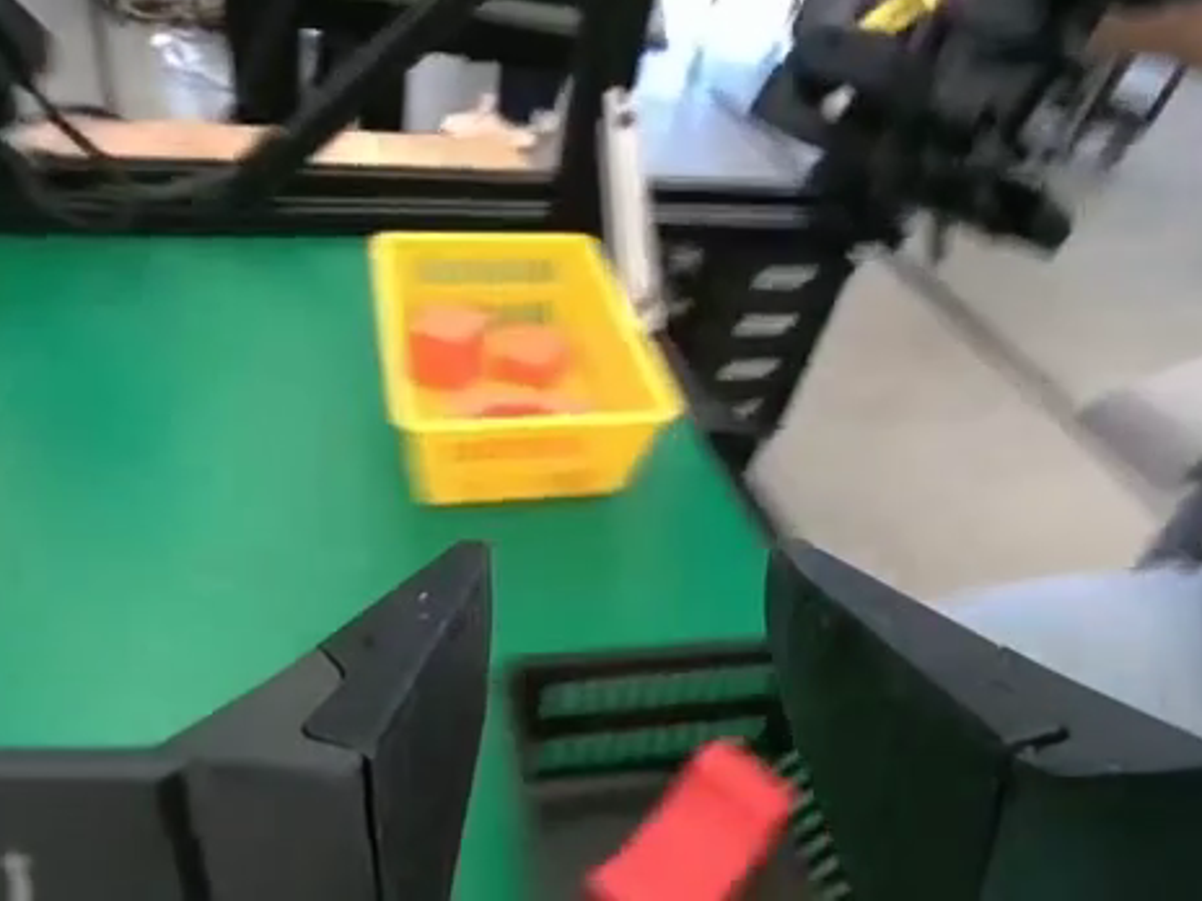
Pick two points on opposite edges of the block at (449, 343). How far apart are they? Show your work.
Actual size ≈ 4.1 cm
Edges: (449, 306), (449, 389)
Apparent size = 389 - 306 = 83 px
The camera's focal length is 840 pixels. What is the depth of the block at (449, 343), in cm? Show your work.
Depth = focal length × actual size / apparent size = 840 × 4.1 / 83 = 41.5 cm
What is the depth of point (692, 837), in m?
0.24
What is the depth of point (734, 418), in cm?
44.5
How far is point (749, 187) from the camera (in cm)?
65.3
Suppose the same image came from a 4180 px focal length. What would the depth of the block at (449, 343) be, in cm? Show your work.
Depth = focal length × actual size / apparent size = 4180 × 4.1 / 83 = 206.5 cm
